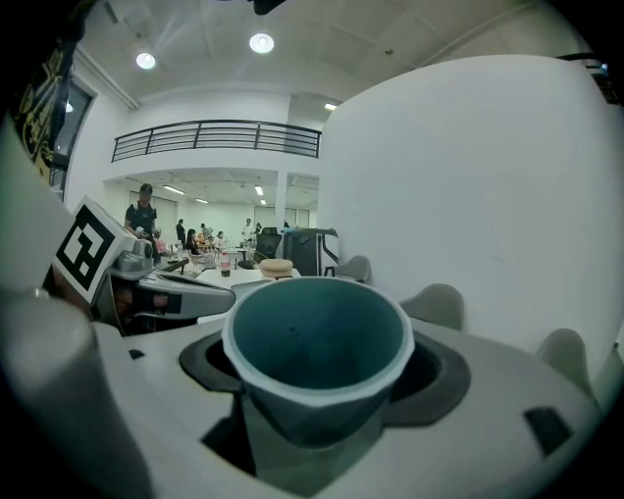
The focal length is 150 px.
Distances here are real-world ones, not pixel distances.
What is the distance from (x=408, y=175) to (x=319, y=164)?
2702 mm

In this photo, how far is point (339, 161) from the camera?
7.240 feet

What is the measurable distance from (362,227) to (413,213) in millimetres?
684

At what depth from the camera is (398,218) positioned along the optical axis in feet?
3.69

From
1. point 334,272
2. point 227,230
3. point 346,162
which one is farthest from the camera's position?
point 227,230

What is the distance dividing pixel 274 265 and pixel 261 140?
349.7 centimetres

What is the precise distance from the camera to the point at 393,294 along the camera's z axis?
1159mm

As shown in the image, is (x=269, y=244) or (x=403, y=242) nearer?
(x=403, y=242)

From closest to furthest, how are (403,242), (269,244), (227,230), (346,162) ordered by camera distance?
(403,242)
(346,162)
(269,244)
(227,230)

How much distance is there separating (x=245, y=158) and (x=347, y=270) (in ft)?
10.43

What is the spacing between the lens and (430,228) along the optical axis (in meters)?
0.84

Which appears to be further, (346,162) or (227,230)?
(227,230)

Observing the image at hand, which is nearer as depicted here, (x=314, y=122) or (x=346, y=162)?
(x=346, y=162)

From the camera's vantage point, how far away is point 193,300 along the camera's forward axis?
114 mm

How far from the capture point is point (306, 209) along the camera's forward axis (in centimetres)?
645.6

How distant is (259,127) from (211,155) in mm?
1313

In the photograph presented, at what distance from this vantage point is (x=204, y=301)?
123 mm

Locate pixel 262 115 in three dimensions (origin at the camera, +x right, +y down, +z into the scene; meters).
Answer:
(-1.279, -3.380, 2.870)

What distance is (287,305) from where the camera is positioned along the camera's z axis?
9.3 cm

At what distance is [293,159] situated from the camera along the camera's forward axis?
3.08 m

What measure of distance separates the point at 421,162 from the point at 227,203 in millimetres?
6438

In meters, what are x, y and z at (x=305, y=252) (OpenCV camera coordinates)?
(-0.077, 0.036, 1.797)

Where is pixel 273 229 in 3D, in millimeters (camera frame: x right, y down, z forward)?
(-742, -374, 2779)
